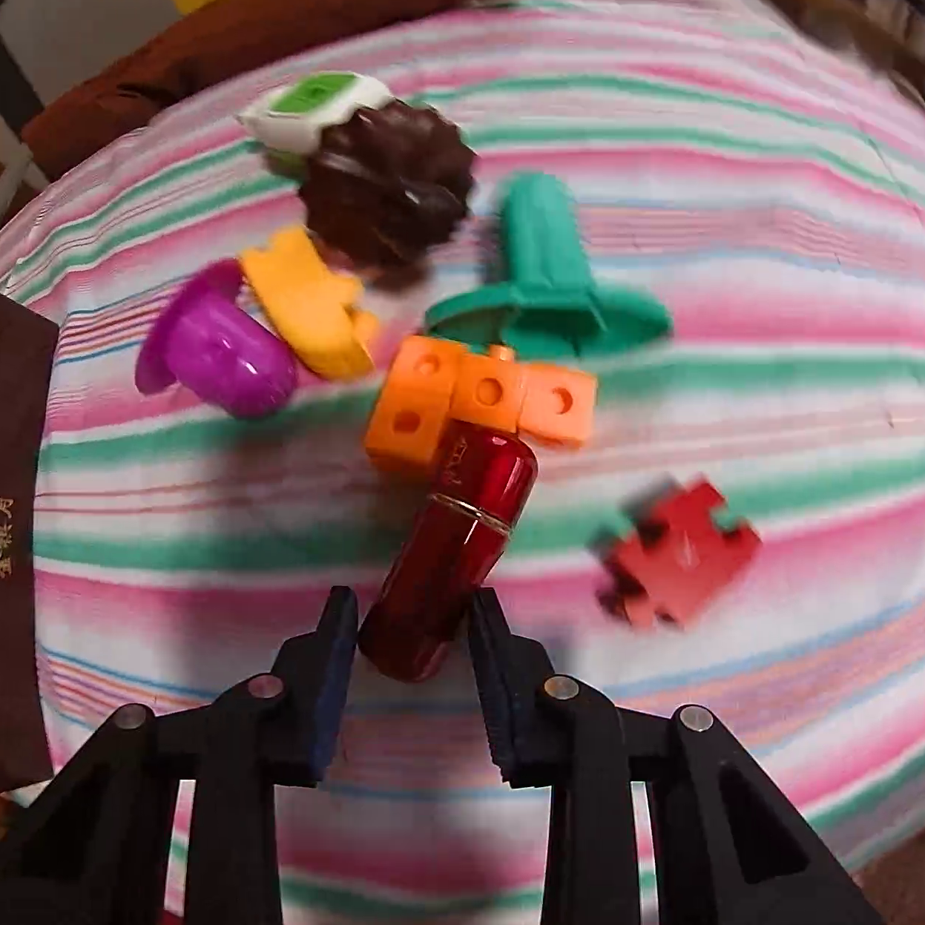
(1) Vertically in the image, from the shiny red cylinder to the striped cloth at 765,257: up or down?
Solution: Up
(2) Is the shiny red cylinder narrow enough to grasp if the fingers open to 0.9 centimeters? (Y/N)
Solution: N
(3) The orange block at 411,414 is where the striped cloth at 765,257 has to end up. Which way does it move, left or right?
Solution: Left
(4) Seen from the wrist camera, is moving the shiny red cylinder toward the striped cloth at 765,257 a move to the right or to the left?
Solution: Right
